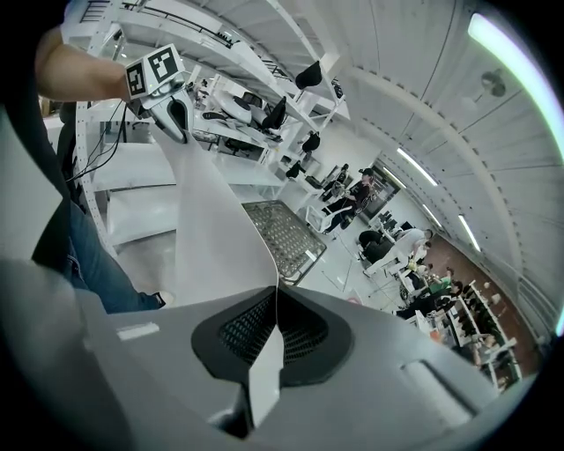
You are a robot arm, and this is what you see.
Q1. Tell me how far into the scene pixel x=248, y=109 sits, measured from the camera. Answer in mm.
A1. Pixel x=248, y=109 sits about 877 millimeters away.

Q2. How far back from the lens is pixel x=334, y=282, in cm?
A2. About 181.6 centimeters from the camera.

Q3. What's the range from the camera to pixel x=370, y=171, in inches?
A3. Roughly 80.2 inches from the viewpoint.

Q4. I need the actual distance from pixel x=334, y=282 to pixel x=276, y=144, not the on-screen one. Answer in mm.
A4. About 1952 millimeters.

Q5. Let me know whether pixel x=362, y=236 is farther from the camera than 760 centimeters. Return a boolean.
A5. false

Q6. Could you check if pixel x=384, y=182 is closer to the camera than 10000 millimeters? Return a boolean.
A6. true

